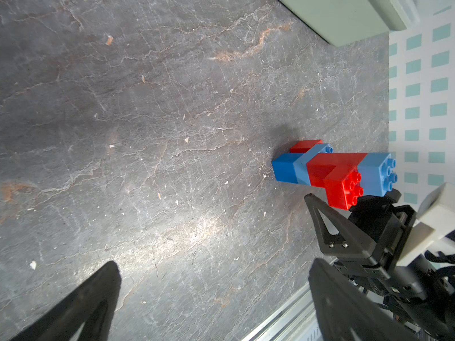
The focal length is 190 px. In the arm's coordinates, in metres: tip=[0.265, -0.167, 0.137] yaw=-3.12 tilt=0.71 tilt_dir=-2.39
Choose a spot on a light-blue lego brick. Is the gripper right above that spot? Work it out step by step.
Light-blue lego brick: at (378, 178)
Spot straight below the gripper: (149, 216)
Gap right in the image ≈ 0.196 m
Gap up in the image ≈ 0.036 m
Image right, in the arm's axes = (cos(yaw), sin(yaw)) = (cos(-3.12), sin(-3.12)) = (-1.000, -0.022)
Image up, in the arm's axes = (-sin(yaw), cos(yaw)) = (0.022, -1.000)
Move = gap right × image right + gap up × image up = 0.196 × (-1.000, -0.022) + 0.036 × (0.022, -1.000) = (-0.195, -0.040) m
Goal = tip + move = (0.265, -0.167) + (-0.195, -0.040) = (0.070, -0.207) m
Distance to move = √((-0.195)² + (-0.040)²) = 0.199 m
Lined up (within 0.02 m)? 0.199 ≥ 0.02, so no
